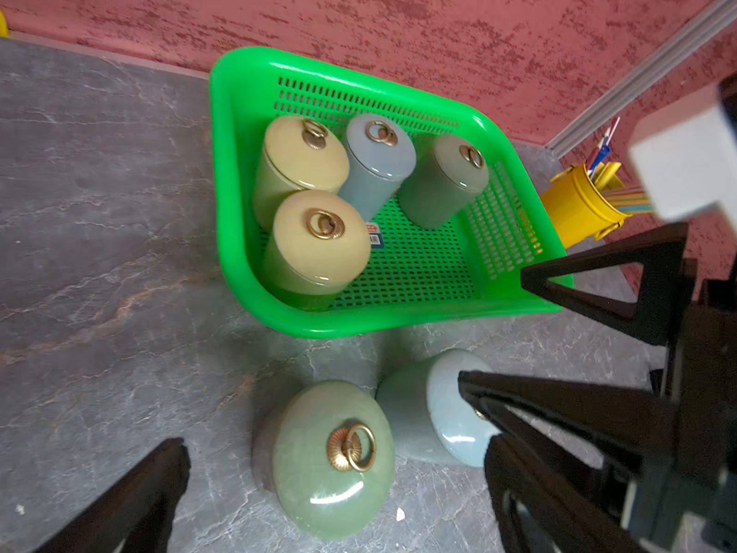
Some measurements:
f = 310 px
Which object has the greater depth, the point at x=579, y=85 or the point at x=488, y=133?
The point at x=579, y=85 is the more distant one.
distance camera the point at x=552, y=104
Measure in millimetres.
The depth is 676 mm.
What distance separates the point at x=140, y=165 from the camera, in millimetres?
About 283 mm from the camera.
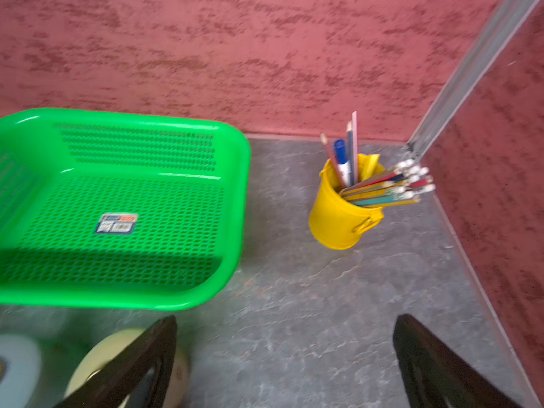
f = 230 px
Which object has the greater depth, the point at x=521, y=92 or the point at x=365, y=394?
The point at x=521, y=92 is the more distant one.
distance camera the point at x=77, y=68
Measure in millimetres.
The depth is 430 mm.
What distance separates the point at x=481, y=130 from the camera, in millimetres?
About 408 mm from the camera.
